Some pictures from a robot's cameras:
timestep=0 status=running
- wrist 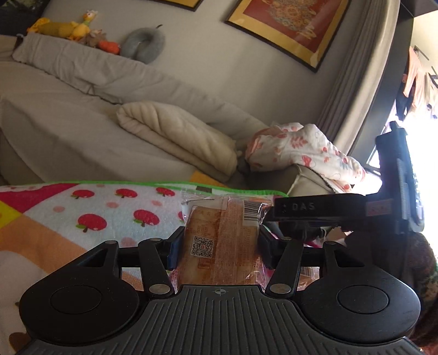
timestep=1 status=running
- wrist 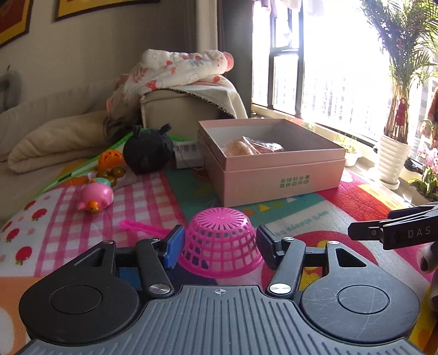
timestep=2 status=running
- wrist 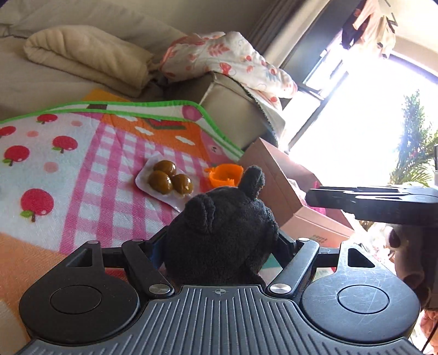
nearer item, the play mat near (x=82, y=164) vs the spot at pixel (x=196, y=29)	The play mat near (x=82, y=164)
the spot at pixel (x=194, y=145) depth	366 mm
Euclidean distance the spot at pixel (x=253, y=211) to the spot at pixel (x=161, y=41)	977 mm
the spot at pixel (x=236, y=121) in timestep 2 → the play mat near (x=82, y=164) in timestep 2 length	364 mm
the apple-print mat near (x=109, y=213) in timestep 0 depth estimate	196 mm
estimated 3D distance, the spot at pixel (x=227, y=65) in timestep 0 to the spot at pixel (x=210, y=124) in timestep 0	467 mm
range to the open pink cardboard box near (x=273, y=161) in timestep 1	242 mm
